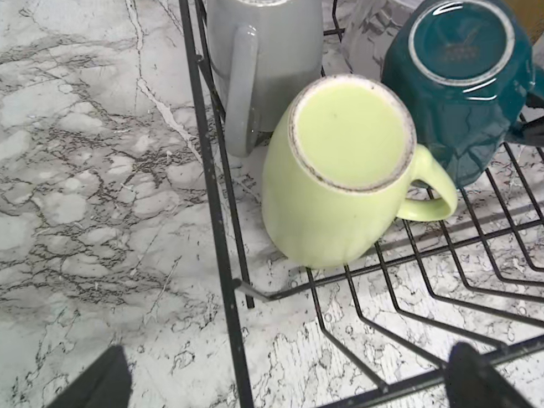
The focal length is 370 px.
Suppose the pale yellow-green mug seen at (344, 160) leans over sideways onto the dark teal mug seen at (462, 72). Which side of the pale yellow-green mug seen at (344, 160) should be propped, right or left, camera's view?
(A) left
(B) right
(B)
If this photo were mirrored horizontally, would the pale yellow-green mug seen at (344, 160) appear to the right or left of the dark teal mug seen at (462, 72)?
(A) left
(B) right
(B)
Would cropping away the left half of the photo leave the part of the rack seen at (536, 271) in it?
(A) yes
(B) no
(A)
